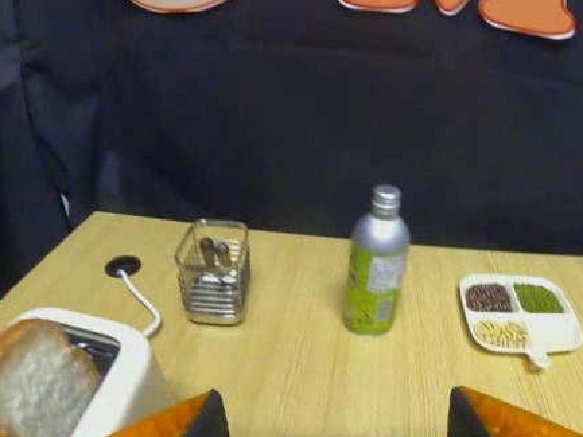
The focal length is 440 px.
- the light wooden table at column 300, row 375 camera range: 43.4 cm
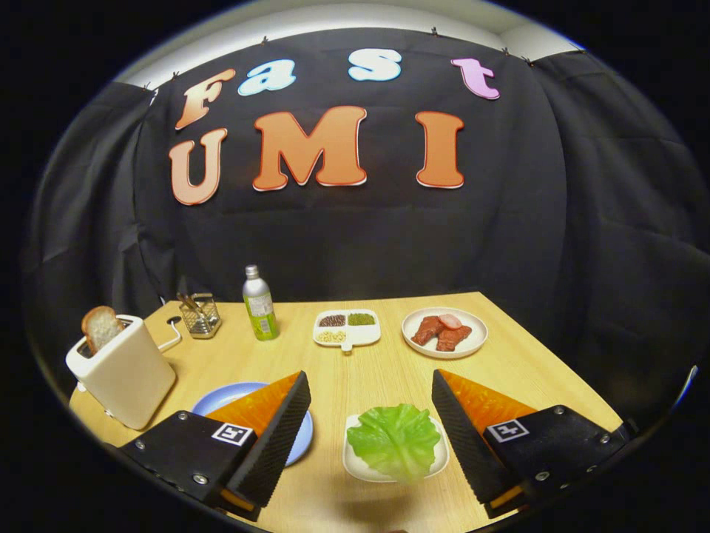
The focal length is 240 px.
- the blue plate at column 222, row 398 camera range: 30.2 cm
